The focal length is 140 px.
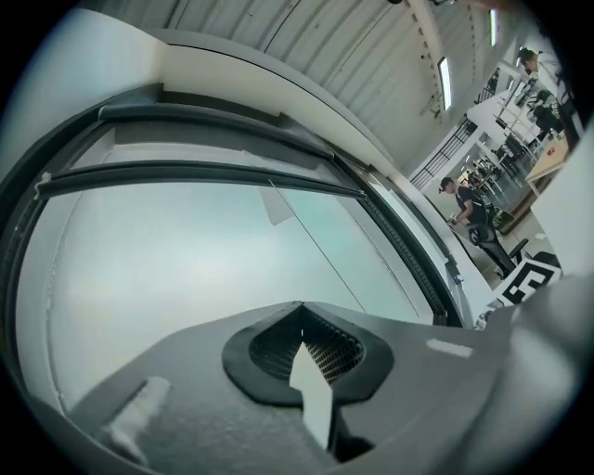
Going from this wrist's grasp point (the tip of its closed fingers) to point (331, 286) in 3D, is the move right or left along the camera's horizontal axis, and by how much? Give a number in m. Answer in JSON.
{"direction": "right", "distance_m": 0.055}

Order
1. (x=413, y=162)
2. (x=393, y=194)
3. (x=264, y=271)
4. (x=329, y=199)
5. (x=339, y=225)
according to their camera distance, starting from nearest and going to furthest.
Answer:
(x=264, y=271), (x=339, y=225), (x=329, y=199), (x=393, y=194), (x=413, y=162)

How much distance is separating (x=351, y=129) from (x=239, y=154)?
4.922 feet

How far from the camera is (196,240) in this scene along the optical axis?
178 mm

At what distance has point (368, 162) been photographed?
1.93 m

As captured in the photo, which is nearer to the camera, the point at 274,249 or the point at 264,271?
the point at 264,271

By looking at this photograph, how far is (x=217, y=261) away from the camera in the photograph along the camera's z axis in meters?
0.18

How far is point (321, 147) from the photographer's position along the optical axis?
55.3 cm

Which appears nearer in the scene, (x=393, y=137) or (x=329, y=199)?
(x=329, y=199)

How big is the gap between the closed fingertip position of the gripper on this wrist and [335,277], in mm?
176

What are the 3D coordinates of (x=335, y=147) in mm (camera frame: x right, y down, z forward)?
(417, -969, 1417)

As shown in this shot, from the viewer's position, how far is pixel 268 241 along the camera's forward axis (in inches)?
9.60

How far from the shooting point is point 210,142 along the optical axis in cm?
31.7

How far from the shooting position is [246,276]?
7.33 inches

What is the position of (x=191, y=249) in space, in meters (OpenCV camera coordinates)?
(-0.149, 0.023, 0.167)

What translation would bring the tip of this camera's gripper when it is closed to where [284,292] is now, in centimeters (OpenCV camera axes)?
(-2.9, 3.7, 8.9)

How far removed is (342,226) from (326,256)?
159 mm

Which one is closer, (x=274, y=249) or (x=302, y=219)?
(x=274, y=249)

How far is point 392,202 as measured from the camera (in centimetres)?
132.6

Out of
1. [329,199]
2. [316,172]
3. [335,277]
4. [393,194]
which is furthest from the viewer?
[393,194]

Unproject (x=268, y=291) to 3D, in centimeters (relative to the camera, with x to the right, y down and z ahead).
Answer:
(-4.3, 8.4, 18.8)

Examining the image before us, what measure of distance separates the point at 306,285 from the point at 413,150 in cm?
399.9

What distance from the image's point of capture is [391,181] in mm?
2577

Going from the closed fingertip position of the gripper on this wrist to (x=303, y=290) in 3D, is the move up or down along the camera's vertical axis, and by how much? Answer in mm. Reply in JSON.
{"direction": "down", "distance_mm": 41}

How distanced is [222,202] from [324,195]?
14.10 inches

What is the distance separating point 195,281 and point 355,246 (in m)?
0.37
